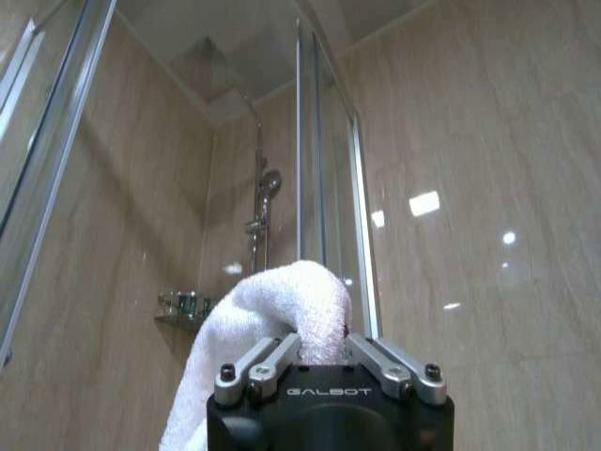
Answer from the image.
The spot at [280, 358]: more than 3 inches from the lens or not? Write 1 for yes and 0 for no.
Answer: 1
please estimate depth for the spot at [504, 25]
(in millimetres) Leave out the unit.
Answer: 1143
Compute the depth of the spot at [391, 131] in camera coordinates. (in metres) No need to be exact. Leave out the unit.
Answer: 1.24
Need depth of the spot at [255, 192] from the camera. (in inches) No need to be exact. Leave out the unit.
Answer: 59
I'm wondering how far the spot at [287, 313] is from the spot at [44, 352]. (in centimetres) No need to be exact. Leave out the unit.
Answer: 107
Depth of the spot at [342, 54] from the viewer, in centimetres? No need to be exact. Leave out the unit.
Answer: 150
